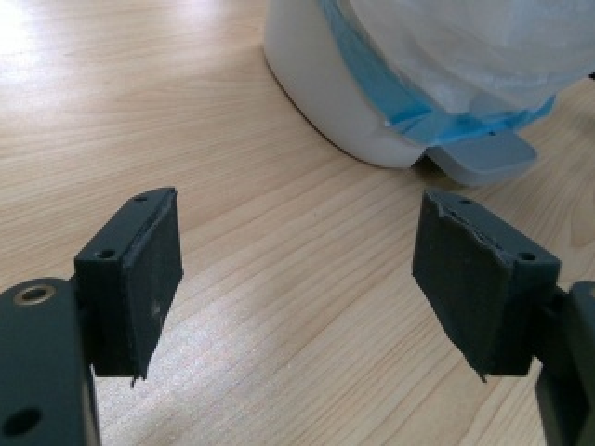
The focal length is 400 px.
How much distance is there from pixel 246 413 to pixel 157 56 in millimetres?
237

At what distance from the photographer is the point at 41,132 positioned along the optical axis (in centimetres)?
20.1

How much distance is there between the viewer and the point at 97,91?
0.232 meters

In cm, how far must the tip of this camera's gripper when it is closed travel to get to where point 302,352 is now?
7.0

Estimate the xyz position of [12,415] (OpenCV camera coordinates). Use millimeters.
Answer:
(-34, 23, 46)

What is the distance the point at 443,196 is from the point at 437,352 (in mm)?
102

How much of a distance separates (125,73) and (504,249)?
0.814ft

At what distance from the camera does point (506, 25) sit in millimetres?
165

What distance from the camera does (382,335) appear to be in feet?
0.593

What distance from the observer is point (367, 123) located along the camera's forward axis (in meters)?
0.234

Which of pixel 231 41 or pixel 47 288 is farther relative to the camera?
pixel 231 41

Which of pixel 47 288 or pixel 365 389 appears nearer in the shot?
pixel 47 288

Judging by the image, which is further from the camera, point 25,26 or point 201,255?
point 25,26

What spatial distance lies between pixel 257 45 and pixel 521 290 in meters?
0.292

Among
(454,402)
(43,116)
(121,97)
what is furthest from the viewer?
(121,97)

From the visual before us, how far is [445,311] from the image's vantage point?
0.100 metres

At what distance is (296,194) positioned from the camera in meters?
0.221

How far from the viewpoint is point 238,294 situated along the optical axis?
0.174 m

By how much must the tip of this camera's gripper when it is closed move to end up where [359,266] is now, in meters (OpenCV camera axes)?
(0.027, 0.015, 0.088)

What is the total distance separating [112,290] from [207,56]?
0.838ft

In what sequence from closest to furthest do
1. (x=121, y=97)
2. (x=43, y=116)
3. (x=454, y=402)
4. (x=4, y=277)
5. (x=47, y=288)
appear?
(x=47, y=288) < (x=4, y=277) < (x=454, y=402) < (x=43, y=116) < (x=121, y=97)

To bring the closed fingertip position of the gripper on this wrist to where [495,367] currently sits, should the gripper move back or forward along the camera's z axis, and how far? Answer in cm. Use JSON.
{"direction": "back", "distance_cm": 2.9}

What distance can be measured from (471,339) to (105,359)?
76 mm

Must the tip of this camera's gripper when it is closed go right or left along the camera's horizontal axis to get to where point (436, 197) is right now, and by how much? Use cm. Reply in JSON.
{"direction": "right", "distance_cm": 3.2}

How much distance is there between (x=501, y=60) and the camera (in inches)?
7.21

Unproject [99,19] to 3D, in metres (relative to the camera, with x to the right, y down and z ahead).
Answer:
(-0.144, -0.148, 0.282)

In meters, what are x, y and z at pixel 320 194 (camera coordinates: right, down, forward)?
(0.013, -0.016, 0.227)
